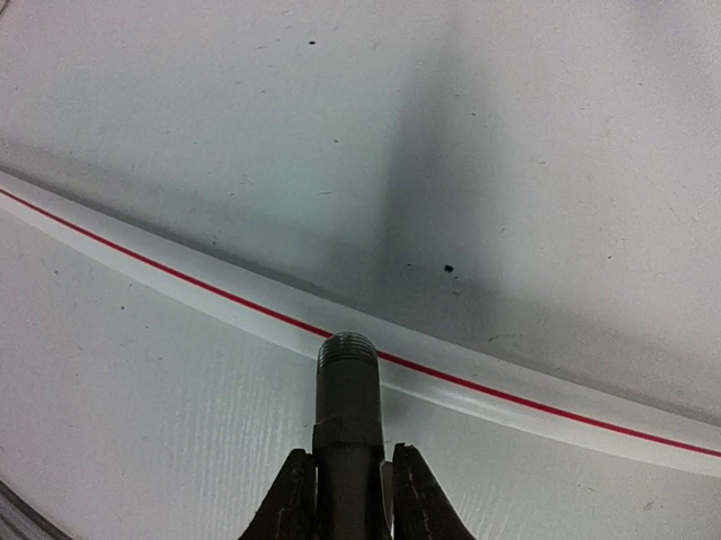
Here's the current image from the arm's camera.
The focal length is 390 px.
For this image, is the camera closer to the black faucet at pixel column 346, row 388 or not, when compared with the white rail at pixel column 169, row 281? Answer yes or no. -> Yes
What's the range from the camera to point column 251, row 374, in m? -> 0.176
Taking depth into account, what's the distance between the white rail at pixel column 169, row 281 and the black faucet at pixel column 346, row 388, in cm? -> 12.6
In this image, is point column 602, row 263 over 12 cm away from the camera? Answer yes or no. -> Yes
